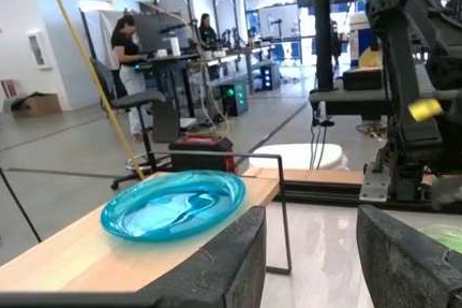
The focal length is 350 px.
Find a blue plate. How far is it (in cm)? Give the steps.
Pixel: (176, 204)
Endpoints: (101, 224), (245, 188)
Size in the image = √((245 − 101)² + (224 − 188)²) = 148 px
Physical size ≈ 15.0 cm
Depth = focal length × physical size / size in the image = 350 × 15.0 / 148 = 35.5 cm
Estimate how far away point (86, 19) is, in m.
4.769
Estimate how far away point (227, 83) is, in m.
4.243
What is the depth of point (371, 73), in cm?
94.2
